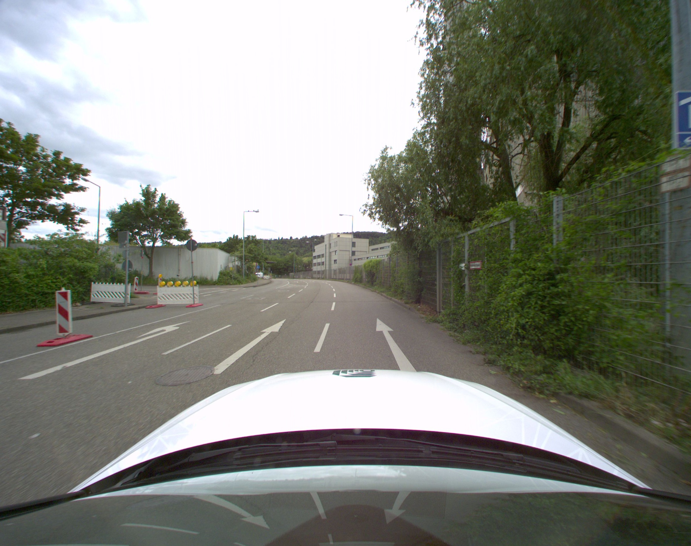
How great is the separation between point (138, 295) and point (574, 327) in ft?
70.8

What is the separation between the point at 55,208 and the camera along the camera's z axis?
14.7 m

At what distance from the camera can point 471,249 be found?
6887 mm

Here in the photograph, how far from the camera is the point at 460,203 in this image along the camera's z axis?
9.65 metres

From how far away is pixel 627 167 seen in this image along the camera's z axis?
119 inches

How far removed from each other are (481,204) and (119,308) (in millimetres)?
16595

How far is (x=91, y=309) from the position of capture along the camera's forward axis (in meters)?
11.3

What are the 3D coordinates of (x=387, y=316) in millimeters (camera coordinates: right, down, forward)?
(1294, 1557, 9079)

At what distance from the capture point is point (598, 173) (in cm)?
332

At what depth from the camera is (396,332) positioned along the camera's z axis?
6.54 m

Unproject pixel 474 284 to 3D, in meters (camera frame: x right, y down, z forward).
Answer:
(3.15, 0.33, 6.55)

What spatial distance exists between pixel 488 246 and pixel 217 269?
35097mm

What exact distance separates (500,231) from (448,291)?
11.4 feet

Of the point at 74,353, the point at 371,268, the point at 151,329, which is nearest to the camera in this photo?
the point at 74,353

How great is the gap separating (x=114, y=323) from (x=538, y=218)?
40.0ft

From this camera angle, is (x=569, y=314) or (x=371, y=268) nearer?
(x=569, y=314)

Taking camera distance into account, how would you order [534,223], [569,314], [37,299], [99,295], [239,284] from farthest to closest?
[239,284], [99,295], [37,299], [534,223], [569,314]

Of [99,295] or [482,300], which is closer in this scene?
[482,300]

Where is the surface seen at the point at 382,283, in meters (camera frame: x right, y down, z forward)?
(2.65, 0.98, 21.57)

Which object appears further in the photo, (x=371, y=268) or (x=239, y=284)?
(x=239, y=284)

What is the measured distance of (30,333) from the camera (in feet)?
23.8

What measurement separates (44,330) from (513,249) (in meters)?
12.4

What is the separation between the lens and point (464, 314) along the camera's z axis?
6923 millimetres
